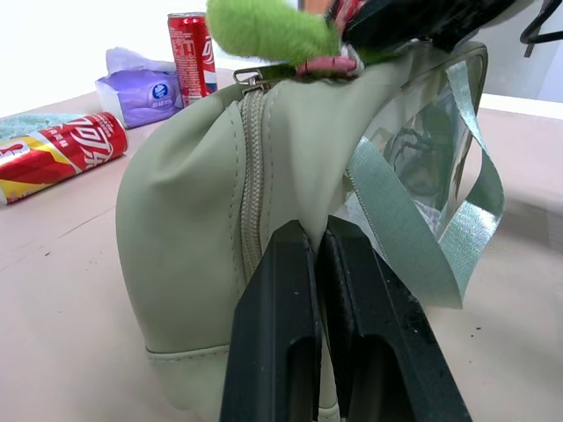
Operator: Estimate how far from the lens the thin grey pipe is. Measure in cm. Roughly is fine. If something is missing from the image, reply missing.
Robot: missing
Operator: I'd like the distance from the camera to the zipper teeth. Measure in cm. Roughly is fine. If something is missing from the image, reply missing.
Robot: 11cm
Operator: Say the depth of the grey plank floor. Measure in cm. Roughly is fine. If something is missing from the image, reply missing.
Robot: missing
